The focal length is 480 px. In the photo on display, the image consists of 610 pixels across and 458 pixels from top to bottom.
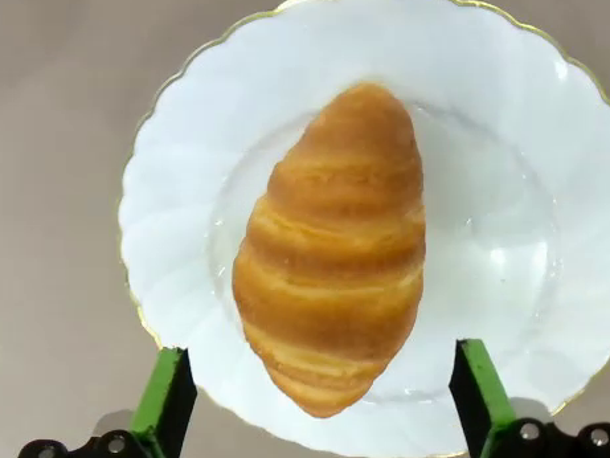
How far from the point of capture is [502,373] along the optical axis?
0.649ft

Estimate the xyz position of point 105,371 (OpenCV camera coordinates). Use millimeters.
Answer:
(-123, 88, 268)

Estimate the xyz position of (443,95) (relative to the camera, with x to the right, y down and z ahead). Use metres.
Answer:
(0.045, -0.043, 0.145)

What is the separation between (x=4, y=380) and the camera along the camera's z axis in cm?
30.9

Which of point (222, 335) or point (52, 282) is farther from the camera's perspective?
point (52, 282)

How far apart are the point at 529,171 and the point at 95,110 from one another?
0.171 metres

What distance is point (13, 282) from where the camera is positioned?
0.811ft

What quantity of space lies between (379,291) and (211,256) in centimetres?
7.6

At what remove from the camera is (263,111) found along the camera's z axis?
15.9cm

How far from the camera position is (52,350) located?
270 millimetres

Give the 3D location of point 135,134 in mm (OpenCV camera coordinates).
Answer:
(-65, -36, 172)

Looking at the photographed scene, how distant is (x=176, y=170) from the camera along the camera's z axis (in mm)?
176

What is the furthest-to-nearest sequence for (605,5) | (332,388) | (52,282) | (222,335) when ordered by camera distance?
(52,282) → (222,335) → (332,388) → (605,5)

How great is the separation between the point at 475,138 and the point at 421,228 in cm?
3.5

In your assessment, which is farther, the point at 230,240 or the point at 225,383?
the point at 225,383

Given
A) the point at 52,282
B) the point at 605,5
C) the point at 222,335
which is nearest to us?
the point at 605,5

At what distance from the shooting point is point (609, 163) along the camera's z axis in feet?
0.460

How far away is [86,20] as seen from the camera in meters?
0.165

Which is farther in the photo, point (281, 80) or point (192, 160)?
point (192, 160)

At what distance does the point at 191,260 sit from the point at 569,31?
171 millimetres

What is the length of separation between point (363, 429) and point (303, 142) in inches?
6.07

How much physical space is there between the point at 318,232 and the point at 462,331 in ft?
0.286

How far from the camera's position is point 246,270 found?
16.4cm
